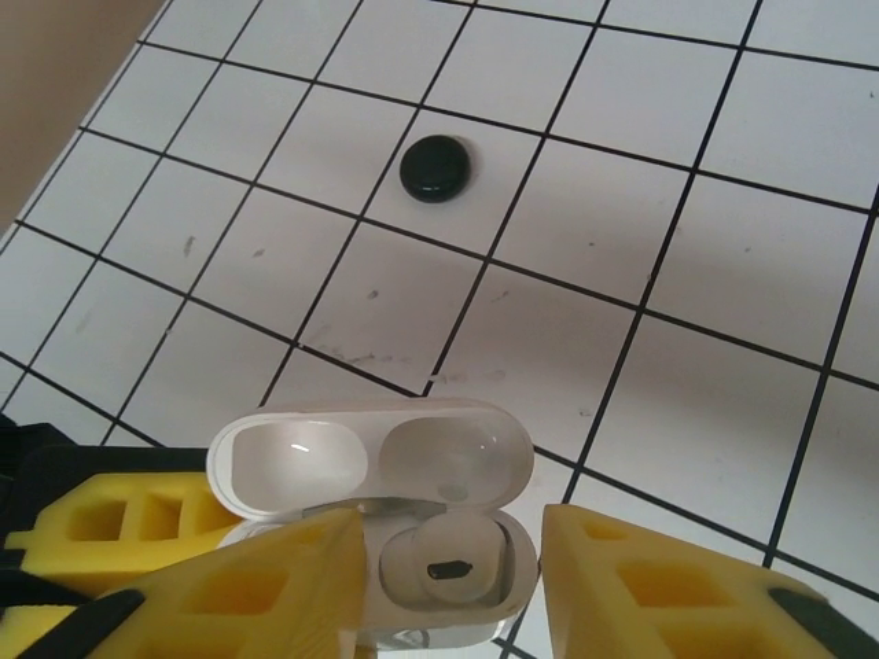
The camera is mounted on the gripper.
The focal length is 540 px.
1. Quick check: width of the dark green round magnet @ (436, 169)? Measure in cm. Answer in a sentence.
I'd put it at 4.7cm.
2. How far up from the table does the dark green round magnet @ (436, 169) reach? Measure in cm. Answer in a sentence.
Its top is 1.7cm up.
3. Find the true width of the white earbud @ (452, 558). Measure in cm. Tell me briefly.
Just about 1.5cm.
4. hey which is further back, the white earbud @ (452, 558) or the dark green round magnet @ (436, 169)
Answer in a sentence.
The dark green round magnet is the farther one.
